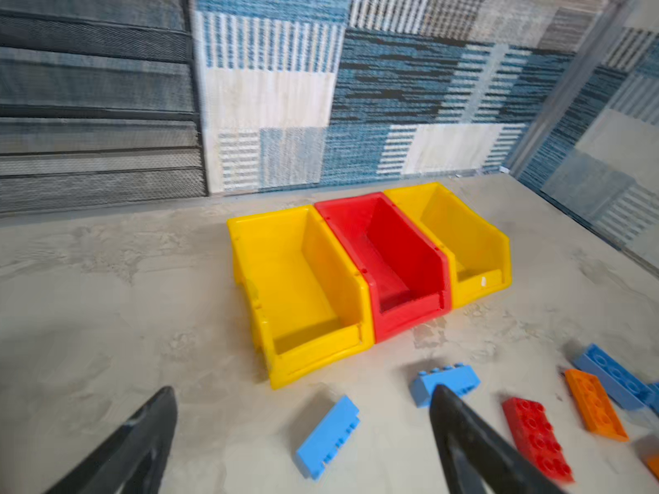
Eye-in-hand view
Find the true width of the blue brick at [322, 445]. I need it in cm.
roughly 2.6 cm
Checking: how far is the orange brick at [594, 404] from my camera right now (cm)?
roughly 30.8 cm
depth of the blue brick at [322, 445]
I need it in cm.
roughly 23.0 cm
